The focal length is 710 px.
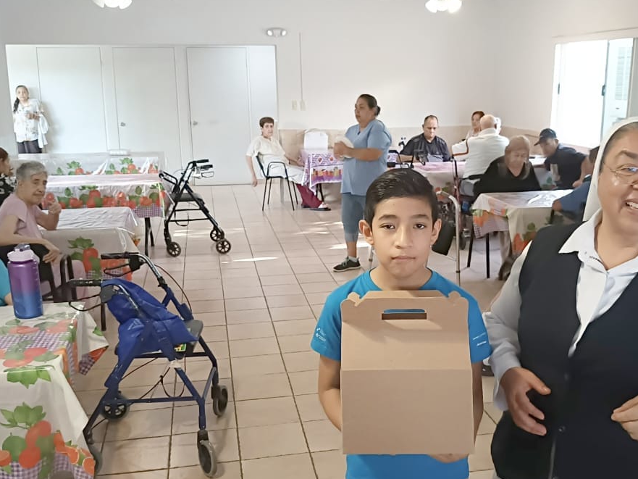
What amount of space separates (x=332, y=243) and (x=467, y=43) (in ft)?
14.9

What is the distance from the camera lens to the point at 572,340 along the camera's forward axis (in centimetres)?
129

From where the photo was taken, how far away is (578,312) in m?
1.29

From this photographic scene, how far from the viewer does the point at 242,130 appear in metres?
10.2

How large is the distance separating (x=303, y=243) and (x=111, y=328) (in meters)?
2.52

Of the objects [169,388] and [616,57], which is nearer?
[169,388]

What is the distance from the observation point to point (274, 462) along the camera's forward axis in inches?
112

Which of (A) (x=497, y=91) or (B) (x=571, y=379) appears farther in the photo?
(A) (x=497, y=91)

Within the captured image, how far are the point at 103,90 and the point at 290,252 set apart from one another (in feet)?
16.1

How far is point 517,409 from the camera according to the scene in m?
1.35

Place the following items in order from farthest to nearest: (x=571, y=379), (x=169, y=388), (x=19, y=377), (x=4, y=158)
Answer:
(x=4, y=158), (x=169, y=388), (x=19, y=377), (x=571, y=379)

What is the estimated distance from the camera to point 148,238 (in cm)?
674

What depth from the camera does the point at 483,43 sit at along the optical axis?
981 cm

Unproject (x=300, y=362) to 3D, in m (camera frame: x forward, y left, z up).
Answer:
(3.84, 0.10, -0.66)

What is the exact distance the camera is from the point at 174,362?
3.79 metres

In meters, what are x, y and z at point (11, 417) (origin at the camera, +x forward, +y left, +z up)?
(2.24, 0.95, -0.55)

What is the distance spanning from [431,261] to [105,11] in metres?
5.82

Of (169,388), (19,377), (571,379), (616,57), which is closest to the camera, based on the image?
(571,379)

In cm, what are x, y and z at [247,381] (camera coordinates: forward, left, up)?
(363, 36, -72)

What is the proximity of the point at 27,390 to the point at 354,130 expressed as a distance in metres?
3.61

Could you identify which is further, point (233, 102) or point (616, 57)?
point (233, 102)

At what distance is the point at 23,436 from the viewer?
7.45 feet

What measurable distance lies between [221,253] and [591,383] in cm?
528
